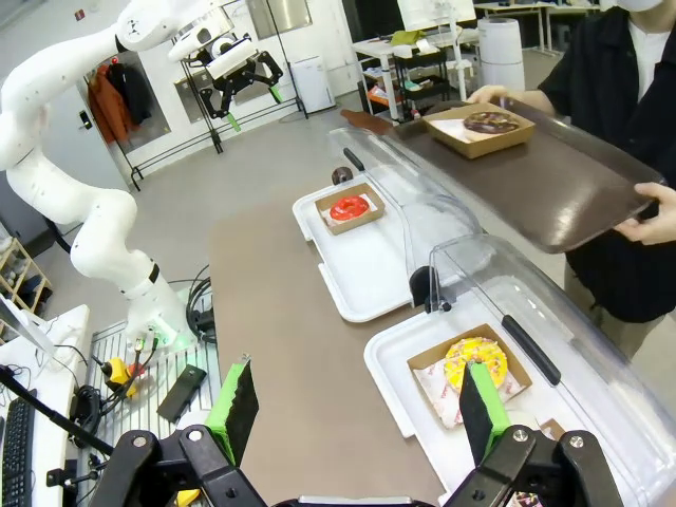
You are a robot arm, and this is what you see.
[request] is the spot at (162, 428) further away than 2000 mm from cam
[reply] no
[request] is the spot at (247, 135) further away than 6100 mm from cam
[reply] no
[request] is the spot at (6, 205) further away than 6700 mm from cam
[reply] no
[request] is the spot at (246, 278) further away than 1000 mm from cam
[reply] no
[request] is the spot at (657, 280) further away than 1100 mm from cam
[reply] no
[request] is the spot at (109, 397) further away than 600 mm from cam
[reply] yes
